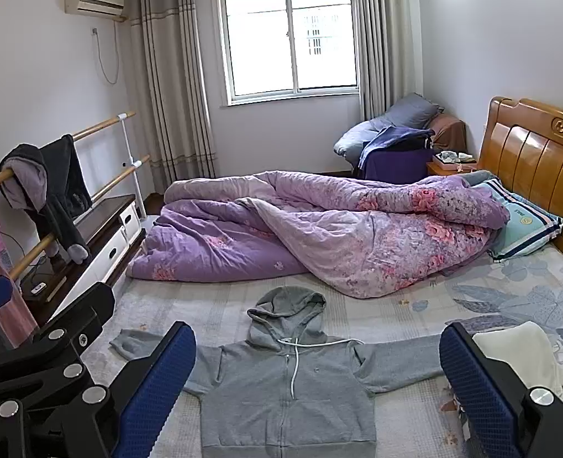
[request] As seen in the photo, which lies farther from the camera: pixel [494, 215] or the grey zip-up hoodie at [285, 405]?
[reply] Pixel [494, 215]
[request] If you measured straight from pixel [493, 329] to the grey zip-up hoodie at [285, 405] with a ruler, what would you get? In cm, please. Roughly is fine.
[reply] 71 centimetres
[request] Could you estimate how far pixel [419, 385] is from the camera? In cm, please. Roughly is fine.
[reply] 80 centimetres
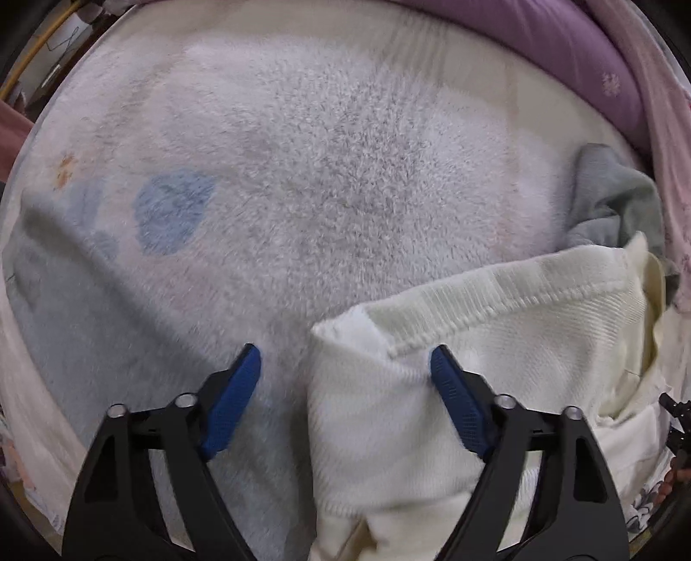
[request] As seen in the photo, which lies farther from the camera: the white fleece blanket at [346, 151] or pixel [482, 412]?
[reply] The white fleece blanket at [346, 151]
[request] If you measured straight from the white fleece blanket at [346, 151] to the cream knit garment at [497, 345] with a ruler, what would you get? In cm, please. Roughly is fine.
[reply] 13 centimetres
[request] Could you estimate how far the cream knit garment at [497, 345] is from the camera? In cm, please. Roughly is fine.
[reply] 12 centimetres
